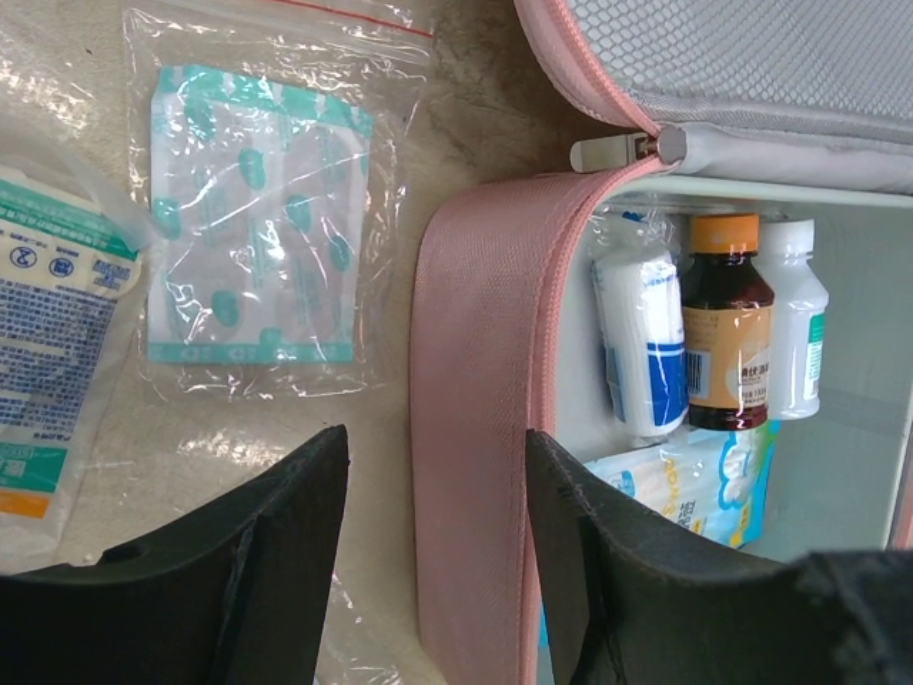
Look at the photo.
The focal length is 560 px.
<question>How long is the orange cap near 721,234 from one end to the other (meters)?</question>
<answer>0.03 m or so.</answer>
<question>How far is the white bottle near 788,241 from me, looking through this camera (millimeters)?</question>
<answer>Estimated at 270 mm.</answer>
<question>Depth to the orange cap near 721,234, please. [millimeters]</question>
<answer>About 246 mm.</answer>
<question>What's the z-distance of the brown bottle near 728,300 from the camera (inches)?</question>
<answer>Depth: 10 in.</answer>
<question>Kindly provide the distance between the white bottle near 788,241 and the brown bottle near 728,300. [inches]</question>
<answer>About 2 in.</answer>
